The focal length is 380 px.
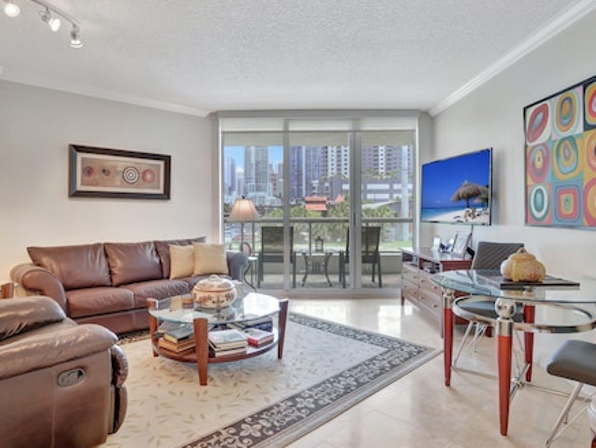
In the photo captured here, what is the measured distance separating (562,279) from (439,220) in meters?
1.99

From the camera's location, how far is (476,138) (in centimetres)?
403

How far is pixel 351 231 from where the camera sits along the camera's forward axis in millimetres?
5379

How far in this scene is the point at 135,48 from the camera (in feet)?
10.4

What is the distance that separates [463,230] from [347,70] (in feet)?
7.03

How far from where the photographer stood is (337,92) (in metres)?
4.36

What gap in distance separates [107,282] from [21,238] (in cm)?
99

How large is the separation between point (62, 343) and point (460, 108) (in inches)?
173

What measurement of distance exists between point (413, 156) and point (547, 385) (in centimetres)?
341

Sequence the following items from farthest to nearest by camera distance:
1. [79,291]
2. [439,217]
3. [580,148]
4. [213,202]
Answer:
1. [213,202]
2. [439,217]
3. [79,291]
4. [580,148]

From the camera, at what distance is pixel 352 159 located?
17.6 ft

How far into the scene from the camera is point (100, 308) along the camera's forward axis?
329 centimetres

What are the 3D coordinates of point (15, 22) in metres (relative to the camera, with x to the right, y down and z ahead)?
(-2.08, -1.48, 2.71)

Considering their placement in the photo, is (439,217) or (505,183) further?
(439,217)

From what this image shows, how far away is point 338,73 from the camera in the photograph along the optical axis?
3.76m

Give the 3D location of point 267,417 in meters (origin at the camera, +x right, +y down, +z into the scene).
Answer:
(-0.17, 1.09, 2.16)

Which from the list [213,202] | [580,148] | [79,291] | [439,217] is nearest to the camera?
[580,148]

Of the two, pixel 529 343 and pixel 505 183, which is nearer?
pixel 529 343

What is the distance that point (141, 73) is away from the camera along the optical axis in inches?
147

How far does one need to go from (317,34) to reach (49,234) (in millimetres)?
3359

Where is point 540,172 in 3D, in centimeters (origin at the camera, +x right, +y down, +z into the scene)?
(188, -40, 301)

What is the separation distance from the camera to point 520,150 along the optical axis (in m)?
3.29

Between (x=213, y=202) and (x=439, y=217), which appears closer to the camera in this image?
(x=439, y=217)
